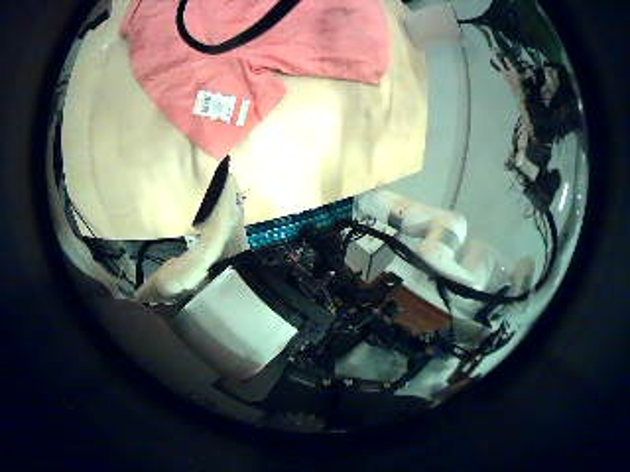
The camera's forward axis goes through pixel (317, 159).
Please compute the straight-line distance between the surface at (298, 136) and the surface at (189, 91). A rough figure will do.
=> Best guess: 0.20 meters.
Along the viewing direction, how far away is the surface at (410, 63)? A rough figure will do.
=> Approximately 0.43 meters.
In terms of distance from the camera, by what margin does the surface at (388, 142) exceed the surface at (298, 136)? A rough figure will do.
=> It's 0.15 meters deeper.
Say which is more distant from the camera: the surface at (298, 56) or the surface at (189, 91).
=> The surface at (298, 56) sits farther back.
